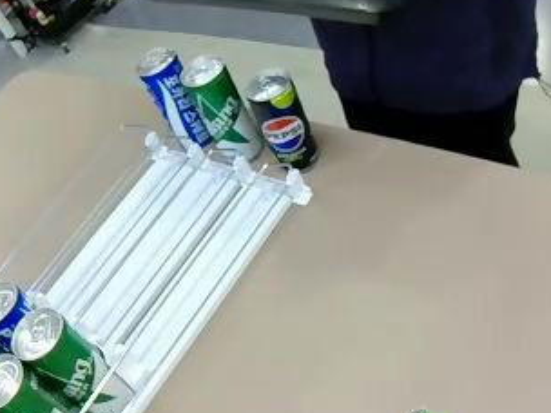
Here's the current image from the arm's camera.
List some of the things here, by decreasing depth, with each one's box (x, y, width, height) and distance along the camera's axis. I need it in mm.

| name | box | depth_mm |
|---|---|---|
| blue soda can | [138, 47, 76, 100] | 747 |
| green soda can | [181, 56, 82, 103] | 703 |
| black soda can | [245, 69, 74, 101] | 659 |

